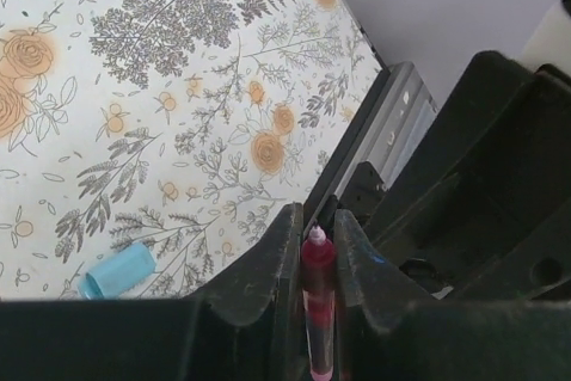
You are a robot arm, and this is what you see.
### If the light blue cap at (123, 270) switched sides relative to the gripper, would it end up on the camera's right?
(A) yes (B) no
(A)

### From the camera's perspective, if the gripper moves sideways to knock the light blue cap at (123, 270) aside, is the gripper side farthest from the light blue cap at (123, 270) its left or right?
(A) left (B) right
(B)

